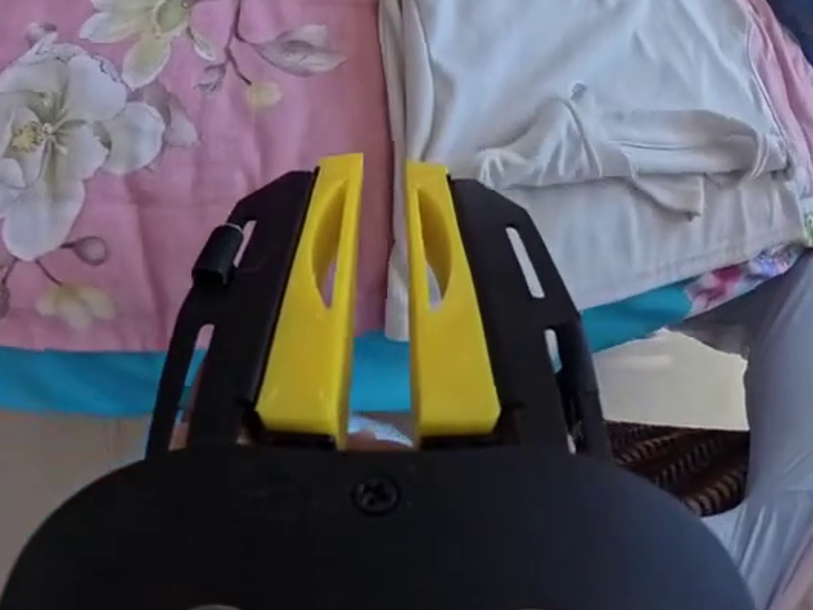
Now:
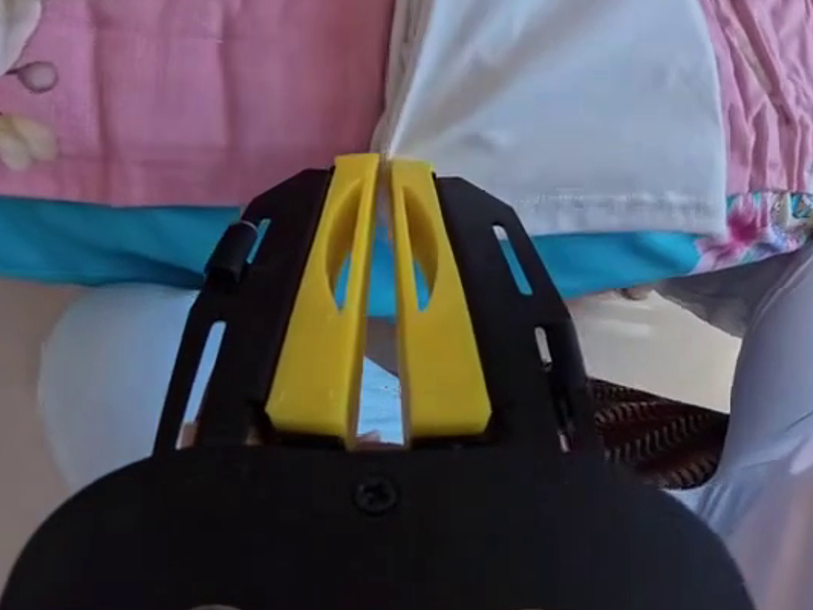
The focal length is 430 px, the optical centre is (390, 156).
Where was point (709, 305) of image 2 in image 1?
[714, 331]
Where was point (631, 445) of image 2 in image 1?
[657, 479]
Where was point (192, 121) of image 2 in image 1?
hidden
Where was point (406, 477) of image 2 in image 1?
on the gripper
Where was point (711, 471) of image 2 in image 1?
[734, 489]
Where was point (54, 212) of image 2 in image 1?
[117, 360]
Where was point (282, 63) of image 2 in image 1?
hidden
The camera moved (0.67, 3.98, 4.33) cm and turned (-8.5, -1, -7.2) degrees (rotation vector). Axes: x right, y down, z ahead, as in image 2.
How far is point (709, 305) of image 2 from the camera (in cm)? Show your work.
Same point in image 1: (714, 331)
Lens distortion: too large to triangulate
Depth by eye ≈ 61.7 cm
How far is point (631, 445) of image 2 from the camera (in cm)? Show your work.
Same point in image 1: (657, 479)
Lens distortion: too large to triangulate
Depth by eye ≈ 40.5 cm
